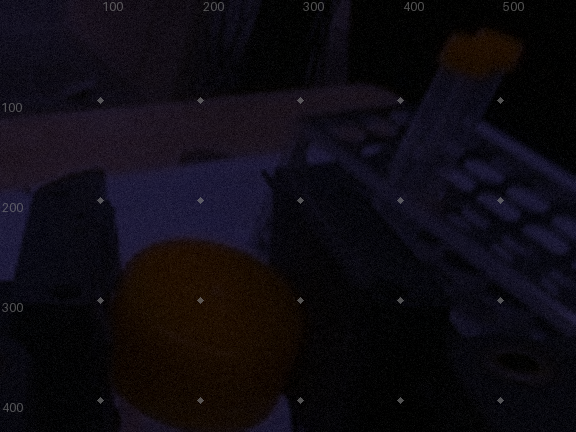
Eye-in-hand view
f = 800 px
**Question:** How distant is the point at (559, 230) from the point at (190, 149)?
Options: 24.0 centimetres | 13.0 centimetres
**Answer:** 24.0 centimetres

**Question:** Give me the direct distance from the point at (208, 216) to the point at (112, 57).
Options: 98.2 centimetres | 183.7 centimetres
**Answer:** 183.7 centimetres

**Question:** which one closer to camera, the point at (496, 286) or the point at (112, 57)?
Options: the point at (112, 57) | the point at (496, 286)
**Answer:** the point at (496, 286)

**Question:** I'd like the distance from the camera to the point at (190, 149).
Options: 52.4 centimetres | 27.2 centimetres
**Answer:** 52.4 centimetres

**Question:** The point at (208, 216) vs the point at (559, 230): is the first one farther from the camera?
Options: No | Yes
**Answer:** Yes

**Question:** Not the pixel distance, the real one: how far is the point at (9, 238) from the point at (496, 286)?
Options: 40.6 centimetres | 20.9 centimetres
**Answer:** 20.9 centimetres

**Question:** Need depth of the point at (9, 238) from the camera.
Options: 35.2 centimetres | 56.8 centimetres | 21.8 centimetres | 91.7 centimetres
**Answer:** 35.2 centimetres

